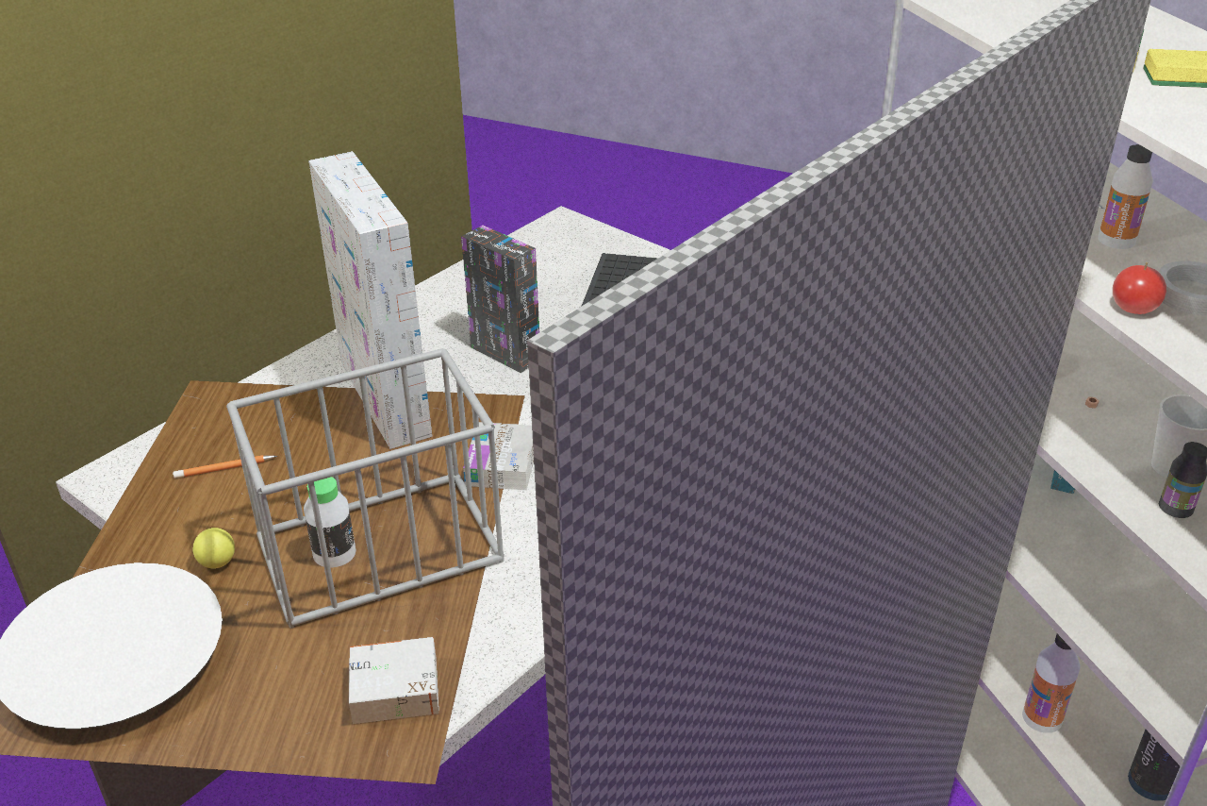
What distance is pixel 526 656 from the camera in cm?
124.1

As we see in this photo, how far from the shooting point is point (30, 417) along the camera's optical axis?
1664 mm

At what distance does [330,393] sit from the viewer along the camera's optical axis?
1.60 metres

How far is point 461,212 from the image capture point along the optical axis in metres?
2.16

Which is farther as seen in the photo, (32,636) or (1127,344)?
(1127,344)

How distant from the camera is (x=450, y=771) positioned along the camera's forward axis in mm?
2244

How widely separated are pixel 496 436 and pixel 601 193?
104.22 inches

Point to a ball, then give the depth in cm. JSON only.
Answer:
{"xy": [213, 547], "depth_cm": 131.8}

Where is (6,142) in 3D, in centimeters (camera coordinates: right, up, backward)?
(-71.0, 30.9, -149.5)

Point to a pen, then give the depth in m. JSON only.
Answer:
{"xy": [217, 466], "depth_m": 1.471}

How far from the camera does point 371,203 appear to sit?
138.3 centimetres

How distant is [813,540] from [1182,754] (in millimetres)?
838

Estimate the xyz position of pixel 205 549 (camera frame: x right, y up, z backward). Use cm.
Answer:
(-41.8, -15.4, -131.7)

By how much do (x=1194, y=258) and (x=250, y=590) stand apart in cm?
129.7

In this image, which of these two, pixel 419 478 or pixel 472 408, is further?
pixel 419 478

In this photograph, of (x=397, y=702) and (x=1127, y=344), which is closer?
(x=397, y=702)

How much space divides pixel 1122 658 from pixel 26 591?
1.55m

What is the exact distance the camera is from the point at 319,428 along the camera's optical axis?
153.8 cm

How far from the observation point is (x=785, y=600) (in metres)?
1.14
